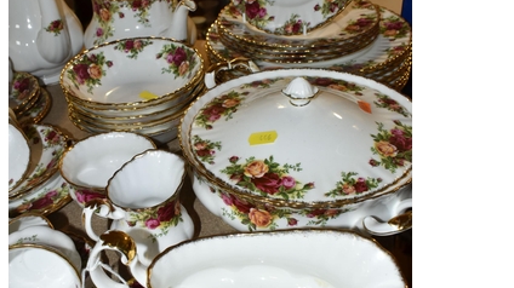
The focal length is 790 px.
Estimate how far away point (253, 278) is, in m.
0.65
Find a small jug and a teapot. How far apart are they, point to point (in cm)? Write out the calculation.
Small jug: pixel (146, 205), depth ≈ 72.9 cm
Teapot: pixel (38, 11), depth ≈ 95.2 cm
Difference across the image ≈ 26.1 cm
Depth difference = 95.2 − 72.9 = 22.3 cm
Straight-line distance = √(difference across the image² + depth difference²) = √(26.1² + 22.3²) = 34.3 cm
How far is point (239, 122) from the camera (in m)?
0.72
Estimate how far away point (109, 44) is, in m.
0.93
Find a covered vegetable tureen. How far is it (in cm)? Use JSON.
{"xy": [301, 149], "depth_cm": 68.0}
